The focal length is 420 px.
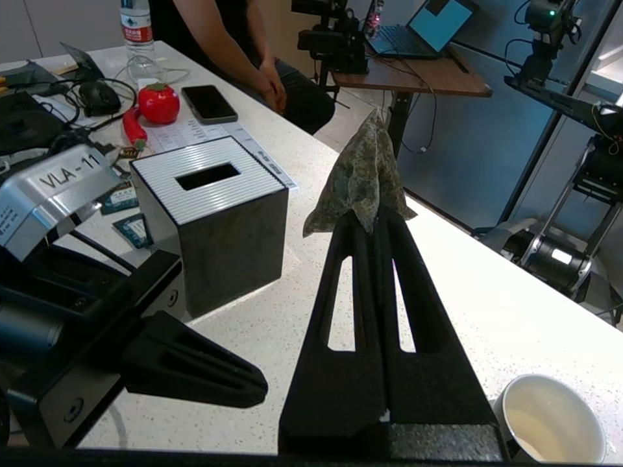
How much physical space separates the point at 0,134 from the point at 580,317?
0.990 m

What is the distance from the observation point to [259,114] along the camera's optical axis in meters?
0.950

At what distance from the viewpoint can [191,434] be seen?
42.8cm

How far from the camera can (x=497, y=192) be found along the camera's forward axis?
5.286 ft

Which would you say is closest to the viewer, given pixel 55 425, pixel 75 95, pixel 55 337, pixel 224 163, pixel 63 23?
pixel 55 425

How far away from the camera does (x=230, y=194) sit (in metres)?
0.473

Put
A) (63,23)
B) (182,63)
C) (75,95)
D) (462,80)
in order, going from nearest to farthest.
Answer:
(75,95)
(182,63)
(462,80)
(63,23)

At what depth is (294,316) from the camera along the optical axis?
0.546 metres

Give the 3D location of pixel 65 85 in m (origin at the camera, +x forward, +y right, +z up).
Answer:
(0.932, -0.530, 0.321)

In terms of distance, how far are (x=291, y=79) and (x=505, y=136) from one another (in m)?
0.802

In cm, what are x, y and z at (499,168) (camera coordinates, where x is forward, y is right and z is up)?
(155.9, 72.4, 25.1)

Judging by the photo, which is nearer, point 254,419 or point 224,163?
point 254,419

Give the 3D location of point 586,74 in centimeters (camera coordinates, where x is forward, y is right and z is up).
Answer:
(124.7, 86.1, 49.9)

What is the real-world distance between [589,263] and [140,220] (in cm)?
119.2

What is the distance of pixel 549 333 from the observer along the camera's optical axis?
548 mm

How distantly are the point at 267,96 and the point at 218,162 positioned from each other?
88.0 cm

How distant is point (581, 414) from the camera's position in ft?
1.200

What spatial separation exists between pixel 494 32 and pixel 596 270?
2.932 ft

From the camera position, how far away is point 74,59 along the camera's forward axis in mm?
1009

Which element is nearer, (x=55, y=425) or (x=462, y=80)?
(x=55, y=425)

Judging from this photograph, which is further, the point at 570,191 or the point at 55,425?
the point at 570,191

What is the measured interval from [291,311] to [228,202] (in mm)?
174

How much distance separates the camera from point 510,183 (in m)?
1.550
